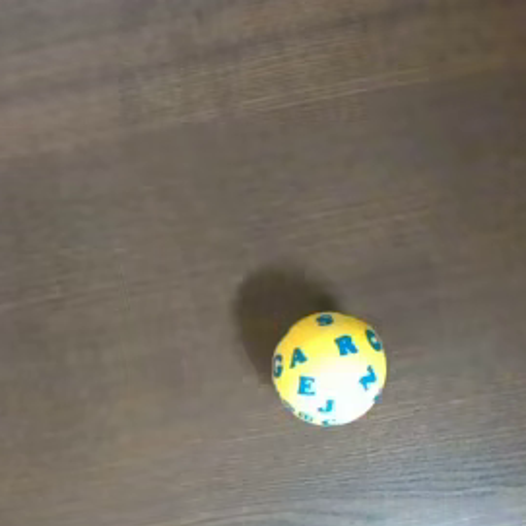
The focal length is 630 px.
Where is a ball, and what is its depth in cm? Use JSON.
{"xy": [330, 350], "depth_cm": 34.5}
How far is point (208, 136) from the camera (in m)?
0.410
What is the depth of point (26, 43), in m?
0.407
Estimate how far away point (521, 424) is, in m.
0.411
